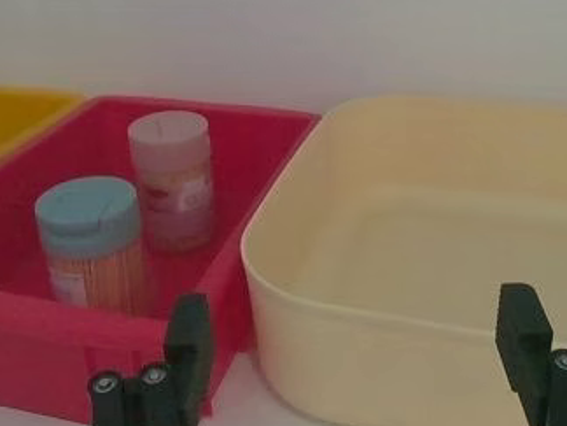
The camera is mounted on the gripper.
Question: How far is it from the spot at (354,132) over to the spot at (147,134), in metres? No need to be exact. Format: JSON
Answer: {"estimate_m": 0.15}

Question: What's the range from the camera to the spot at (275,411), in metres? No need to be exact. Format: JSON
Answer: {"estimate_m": 0.35}

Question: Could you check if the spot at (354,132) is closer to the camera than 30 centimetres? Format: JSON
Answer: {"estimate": false}

